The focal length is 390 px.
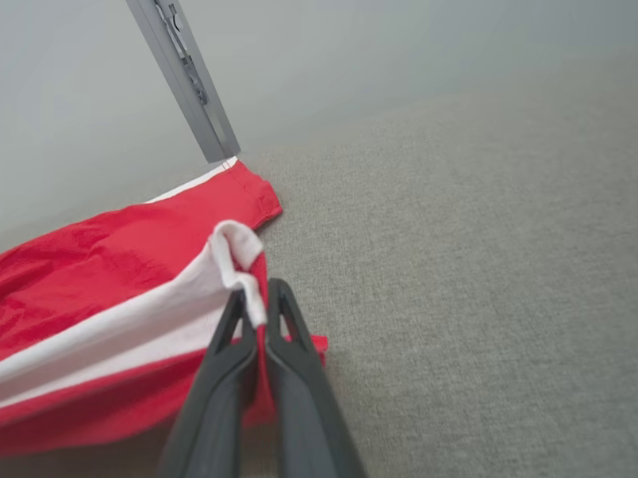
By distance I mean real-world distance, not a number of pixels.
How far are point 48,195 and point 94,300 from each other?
70.5cm

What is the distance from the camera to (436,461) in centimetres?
15.5

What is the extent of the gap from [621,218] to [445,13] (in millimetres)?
507

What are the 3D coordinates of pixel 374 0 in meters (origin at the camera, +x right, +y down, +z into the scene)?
(0.078, -0.349, 0.604)

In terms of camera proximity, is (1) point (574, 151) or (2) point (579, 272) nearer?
(2) point (579, 272)

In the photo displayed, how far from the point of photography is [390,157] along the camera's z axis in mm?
336

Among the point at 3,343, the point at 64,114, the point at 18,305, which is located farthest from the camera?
the point at 64,114

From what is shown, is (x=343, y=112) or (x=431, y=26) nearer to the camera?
(x=431, y=26)

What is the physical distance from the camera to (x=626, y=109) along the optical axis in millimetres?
308

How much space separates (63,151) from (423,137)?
2.348 ft

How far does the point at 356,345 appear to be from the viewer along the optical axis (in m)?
0.201

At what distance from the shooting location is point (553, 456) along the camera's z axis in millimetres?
150

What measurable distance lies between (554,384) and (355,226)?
0.141 meters

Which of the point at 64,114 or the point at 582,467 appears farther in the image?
the point at 64,114

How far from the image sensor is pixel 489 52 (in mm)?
656

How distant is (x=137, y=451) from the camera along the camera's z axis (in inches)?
7.14

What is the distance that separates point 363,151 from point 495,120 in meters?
0.104

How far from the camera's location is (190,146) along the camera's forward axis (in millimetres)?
737

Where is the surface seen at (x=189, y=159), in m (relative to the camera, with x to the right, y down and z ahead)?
(-0.257, -0.157, 0.752)

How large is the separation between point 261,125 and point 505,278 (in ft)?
1.943

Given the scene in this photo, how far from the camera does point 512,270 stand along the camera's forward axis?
0.216 meters

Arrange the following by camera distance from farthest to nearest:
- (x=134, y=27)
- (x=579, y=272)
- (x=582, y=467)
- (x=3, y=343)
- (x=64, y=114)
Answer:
1. (x=64, y=114)
2. (x=134, y=27)
3. (x=3, y=343)
4. (x=579, y=272)
5. (x=582, y=467)

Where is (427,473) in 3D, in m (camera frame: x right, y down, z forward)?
(0.041, 0.090, 0.153)
